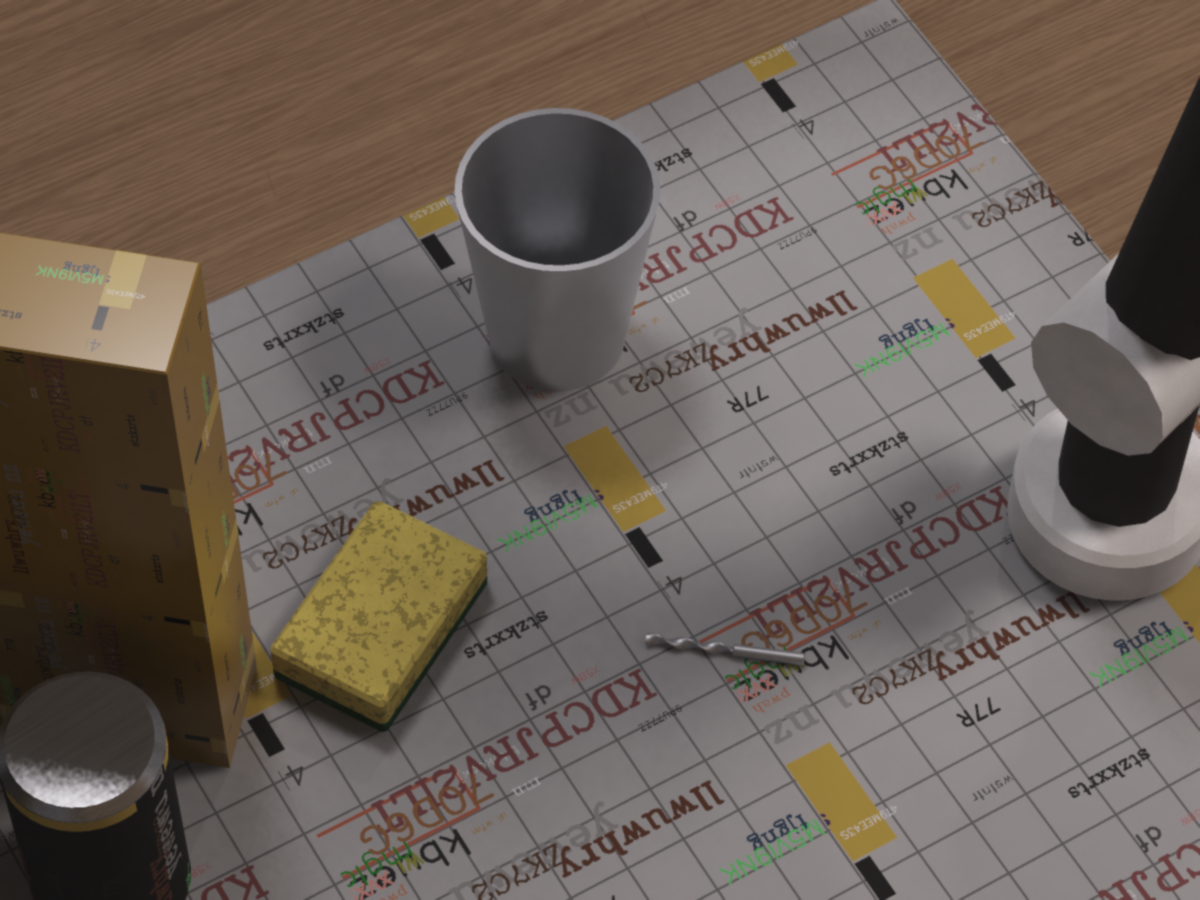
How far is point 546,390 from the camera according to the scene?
1604 millimetres

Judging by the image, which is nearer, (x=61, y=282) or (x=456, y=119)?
(x=61, y=282)

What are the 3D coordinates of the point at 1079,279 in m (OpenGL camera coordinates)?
(0.223, 0.079, -1.643)

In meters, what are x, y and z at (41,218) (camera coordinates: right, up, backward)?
(-0.392, 0.162, -2.480)

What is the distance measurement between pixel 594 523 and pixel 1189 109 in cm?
37.2

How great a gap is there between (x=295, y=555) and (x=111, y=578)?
18.5 cm

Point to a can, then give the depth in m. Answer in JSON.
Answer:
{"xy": [93, 792], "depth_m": 1.351}

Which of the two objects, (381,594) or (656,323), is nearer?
(381,594)

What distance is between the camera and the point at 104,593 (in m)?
1.39

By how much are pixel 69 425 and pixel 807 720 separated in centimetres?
38.0

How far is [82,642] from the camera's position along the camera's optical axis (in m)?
1.43

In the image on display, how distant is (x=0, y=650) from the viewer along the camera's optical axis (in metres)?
1.44

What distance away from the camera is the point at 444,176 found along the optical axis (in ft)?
8.22

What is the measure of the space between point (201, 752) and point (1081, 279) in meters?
0.47

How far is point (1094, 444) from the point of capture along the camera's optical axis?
1.49 meters

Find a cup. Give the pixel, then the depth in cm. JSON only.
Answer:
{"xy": [557, 217], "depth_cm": 160.2}

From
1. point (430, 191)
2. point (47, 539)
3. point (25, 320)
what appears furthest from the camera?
point (430, 191)

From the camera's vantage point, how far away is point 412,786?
1.49 meters

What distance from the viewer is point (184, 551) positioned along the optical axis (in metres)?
1.35
